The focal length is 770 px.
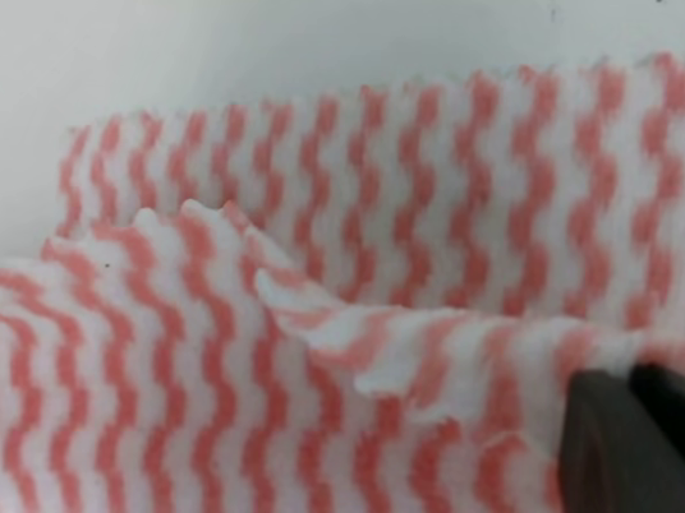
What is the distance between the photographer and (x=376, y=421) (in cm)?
16.0

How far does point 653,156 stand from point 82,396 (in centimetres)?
14.3

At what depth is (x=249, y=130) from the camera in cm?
21.3

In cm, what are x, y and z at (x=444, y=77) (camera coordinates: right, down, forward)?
(2.6, -4.6, 20.0)

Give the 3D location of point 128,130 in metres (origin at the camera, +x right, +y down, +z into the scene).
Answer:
(-0.063, -0.037, 0.228)

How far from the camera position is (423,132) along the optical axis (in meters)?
0.196

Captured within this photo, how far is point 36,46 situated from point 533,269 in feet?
0.571

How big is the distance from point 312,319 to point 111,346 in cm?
5.0

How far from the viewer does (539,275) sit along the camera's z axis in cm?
17.9

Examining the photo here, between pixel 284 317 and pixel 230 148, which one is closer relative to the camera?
pixel 284 317

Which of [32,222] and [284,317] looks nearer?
[284,317]

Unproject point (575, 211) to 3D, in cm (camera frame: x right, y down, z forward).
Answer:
(5.3, -1.0, 18.0)

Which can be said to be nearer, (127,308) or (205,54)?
(127,308)

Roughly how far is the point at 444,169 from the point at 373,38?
44mm

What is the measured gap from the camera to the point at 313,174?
0.204 meters

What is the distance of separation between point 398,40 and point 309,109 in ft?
0.096

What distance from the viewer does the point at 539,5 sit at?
7.72 inches

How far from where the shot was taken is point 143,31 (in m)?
0.237

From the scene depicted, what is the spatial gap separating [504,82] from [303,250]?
0.214ft

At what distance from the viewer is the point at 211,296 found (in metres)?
0.179

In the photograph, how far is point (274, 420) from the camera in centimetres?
17.1
